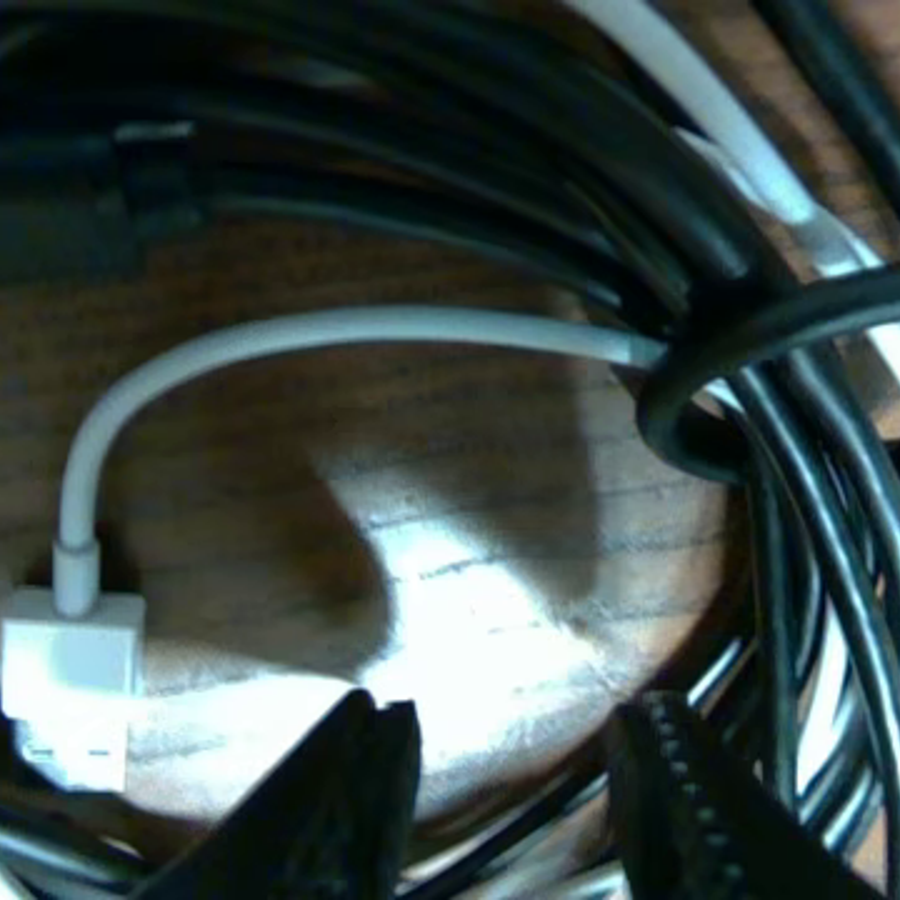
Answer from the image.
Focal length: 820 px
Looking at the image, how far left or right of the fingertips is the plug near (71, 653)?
5 cm left
